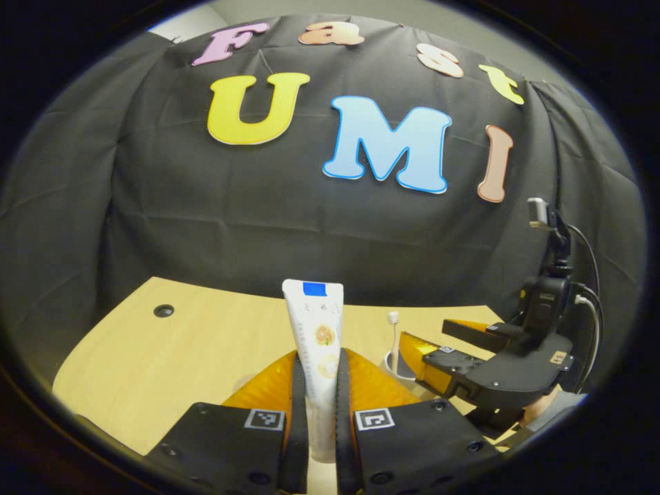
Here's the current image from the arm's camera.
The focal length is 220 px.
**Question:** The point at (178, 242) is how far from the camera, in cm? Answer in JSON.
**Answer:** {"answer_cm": 69.7}

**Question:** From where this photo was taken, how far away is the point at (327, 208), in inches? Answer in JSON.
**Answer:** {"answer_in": 27.4}

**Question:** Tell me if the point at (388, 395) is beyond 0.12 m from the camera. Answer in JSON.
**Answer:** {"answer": false}

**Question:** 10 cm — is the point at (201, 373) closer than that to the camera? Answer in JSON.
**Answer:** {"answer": false}

